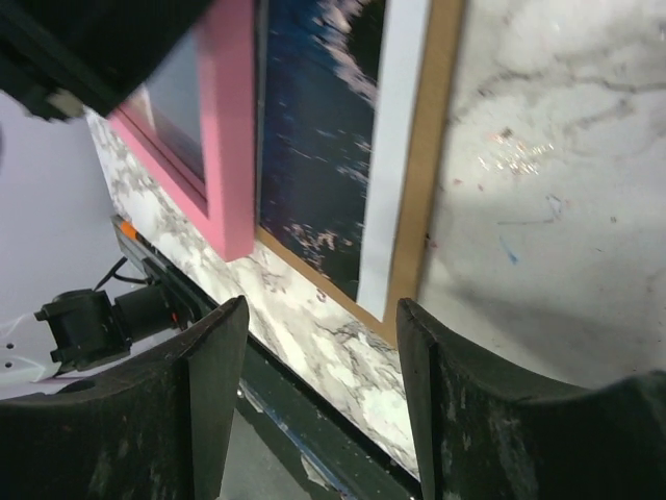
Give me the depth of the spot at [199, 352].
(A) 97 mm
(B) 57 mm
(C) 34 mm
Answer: A
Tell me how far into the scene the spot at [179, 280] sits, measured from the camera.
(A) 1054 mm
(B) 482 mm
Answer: B
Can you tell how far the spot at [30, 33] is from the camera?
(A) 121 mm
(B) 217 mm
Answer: A
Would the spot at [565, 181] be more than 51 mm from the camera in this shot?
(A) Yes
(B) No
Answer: A
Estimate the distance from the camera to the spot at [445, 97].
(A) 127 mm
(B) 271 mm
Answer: A
